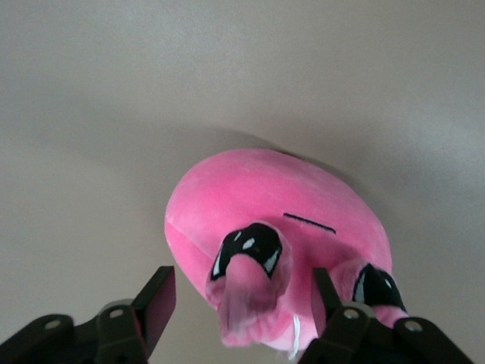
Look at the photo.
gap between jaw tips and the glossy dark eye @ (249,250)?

My estimate: 0.030m.

